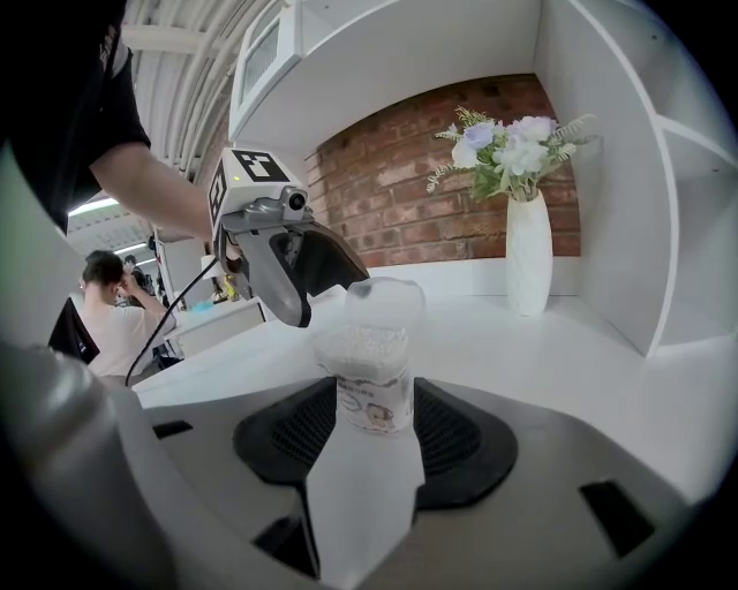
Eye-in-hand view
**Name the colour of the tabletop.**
White

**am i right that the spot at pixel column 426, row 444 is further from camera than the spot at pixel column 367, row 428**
no

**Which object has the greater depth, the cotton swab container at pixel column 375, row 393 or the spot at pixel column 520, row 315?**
spot at pixel column 520, row 315

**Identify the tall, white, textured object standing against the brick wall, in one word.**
Vase

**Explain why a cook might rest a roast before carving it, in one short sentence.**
Resting lets the juices settle so the meat stays moist when cut.

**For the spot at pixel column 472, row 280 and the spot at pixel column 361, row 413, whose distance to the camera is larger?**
spot at pixel column 472, row 280

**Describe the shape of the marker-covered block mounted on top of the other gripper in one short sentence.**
It is shaped like a cube with flat, square faces.

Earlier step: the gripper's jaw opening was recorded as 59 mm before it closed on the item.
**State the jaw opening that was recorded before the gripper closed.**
59 mm

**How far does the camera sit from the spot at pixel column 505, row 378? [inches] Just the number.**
5.4

